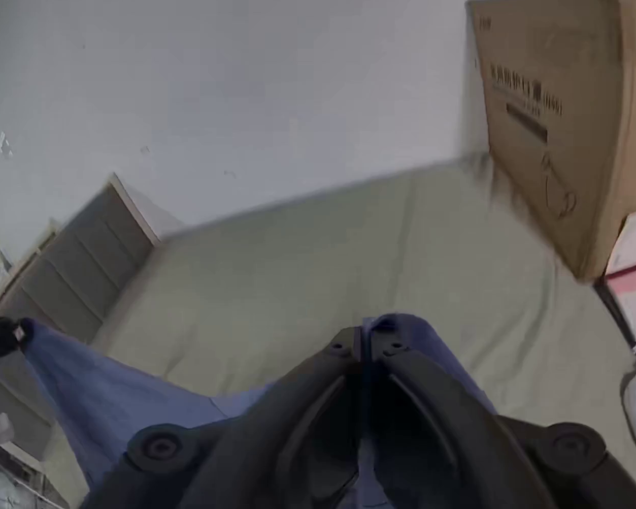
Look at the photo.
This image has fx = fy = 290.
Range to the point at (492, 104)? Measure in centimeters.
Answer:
64.0 centimeters
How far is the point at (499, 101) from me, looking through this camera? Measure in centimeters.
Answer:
58.2 centimeters
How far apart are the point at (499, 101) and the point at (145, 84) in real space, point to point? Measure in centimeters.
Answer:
117.5 centimeters
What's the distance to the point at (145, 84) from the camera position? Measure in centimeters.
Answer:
81.9 centimeters
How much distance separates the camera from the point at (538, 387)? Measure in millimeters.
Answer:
317 millimeters
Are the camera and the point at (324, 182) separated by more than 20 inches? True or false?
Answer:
true
